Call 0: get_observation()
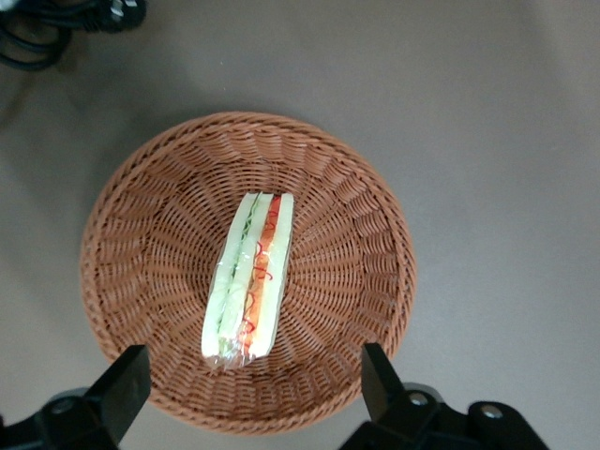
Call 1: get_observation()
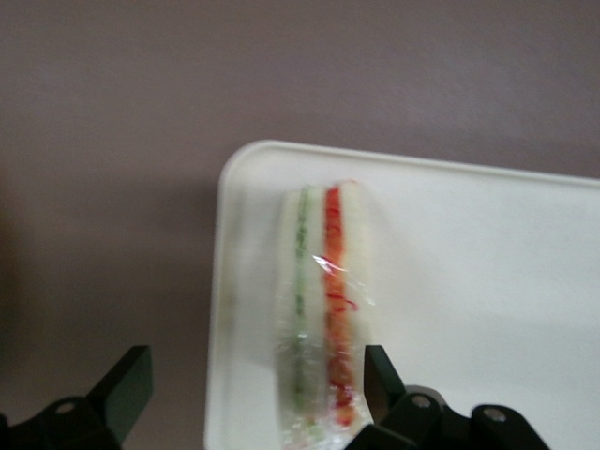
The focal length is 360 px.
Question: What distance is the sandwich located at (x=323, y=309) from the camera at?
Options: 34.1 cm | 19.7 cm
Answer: 19.7 cm

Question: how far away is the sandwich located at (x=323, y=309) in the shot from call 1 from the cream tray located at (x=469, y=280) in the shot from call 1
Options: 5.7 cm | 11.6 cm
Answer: 11.6 cm

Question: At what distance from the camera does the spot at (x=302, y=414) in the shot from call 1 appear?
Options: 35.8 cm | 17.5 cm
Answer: 17.5 cm

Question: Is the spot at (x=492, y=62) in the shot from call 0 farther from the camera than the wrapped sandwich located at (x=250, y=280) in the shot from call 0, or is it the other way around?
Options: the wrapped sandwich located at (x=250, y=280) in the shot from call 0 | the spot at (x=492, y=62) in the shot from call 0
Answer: the spot at (x=492, y=62) in the shot from call 0

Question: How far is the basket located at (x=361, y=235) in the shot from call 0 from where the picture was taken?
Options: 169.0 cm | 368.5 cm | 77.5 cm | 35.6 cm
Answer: 35.6 cm

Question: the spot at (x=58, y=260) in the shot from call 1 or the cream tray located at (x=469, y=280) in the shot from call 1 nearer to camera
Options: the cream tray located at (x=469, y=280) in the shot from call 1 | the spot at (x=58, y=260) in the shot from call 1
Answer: the cream tray located at (x=469, y=280) in the shot from call 1

